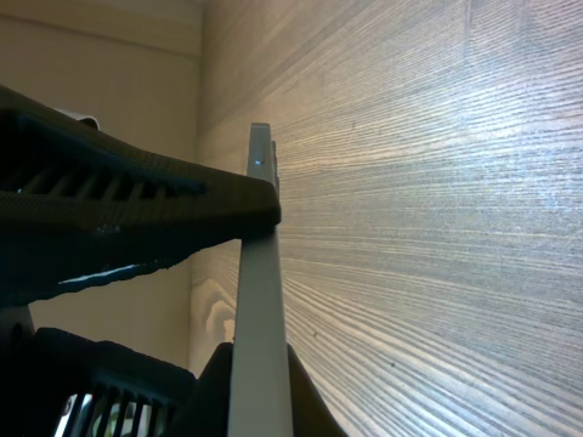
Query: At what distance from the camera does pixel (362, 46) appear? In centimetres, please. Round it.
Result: 35
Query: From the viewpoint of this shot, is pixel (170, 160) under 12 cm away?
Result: yep
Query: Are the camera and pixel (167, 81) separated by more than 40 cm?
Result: yep
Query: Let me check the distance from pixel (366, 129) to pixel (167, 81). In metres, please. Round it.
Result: 0.56
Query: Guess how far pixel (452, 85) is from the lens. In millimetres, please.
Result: 271
